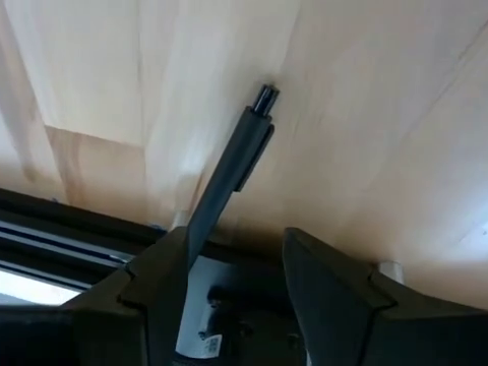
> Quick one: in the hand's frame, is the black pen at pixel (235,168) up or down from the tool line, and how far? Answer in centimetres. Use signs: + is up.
1.9
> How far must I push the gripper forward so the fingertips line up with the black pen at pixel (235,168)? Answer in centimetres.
2.4
